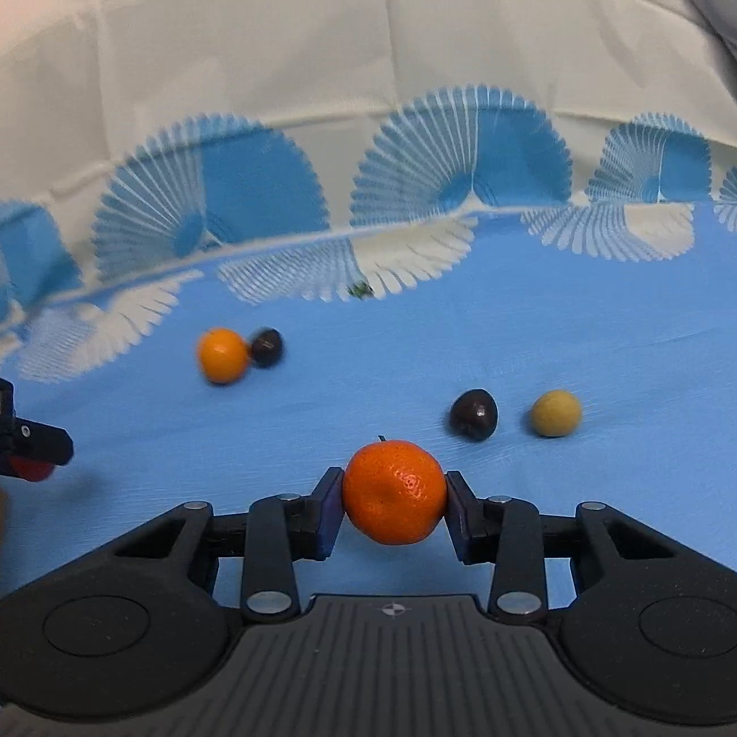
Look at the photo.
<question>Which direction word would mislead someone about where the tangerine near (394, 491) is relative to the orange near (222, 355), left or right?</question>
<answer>left</answer>
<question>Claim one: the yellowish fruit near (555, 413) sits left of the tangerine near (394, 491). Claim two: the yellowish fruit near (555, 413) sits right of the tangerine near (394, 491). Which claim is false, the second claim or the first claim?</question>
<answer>the first claim</answer>
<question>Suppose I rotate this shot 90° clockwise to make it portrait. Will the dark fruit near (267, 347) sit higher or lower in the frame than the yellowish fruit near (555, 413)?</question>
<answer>higher</answer>
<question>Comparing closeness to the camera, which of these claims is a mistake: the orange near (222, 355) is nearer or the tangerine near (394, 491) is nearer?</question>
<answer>the orange is nearer</answer>
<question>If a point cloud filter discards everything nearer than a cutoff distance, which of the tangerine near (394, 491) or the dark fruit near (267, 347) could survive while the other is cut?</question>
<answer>the dark fruit</answer>
